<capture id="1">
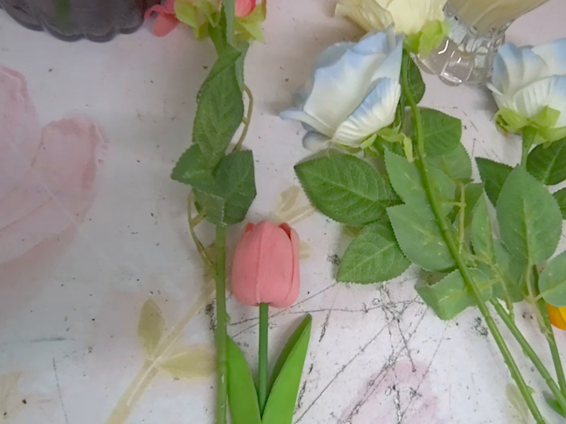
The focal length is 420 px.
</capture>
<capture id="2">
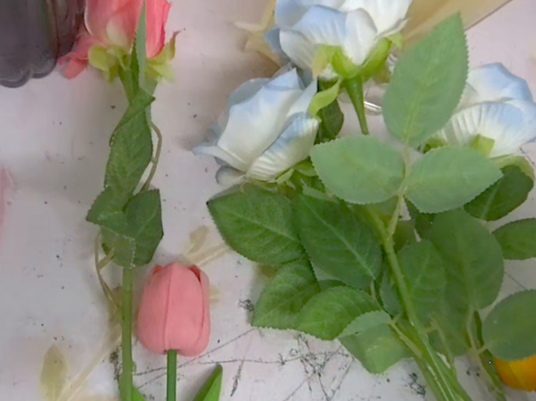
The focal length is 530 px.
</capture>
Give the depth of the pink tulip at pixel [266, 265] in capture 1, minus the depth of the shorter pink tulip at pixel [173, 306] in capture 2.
-3.9 cm
